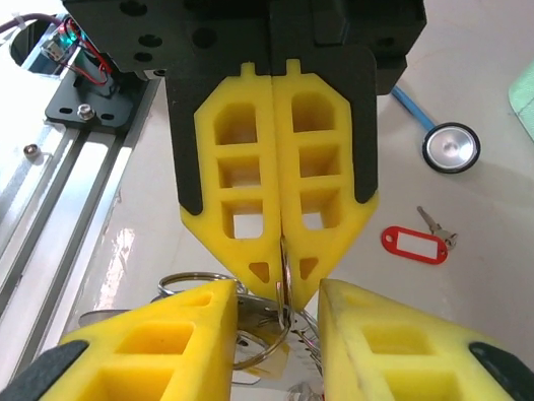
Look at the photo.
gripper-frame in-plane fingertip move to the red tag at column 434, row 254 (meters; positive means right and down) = (0.116, 0.124)
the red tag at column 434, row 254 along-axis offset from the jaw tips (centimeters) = 16.2
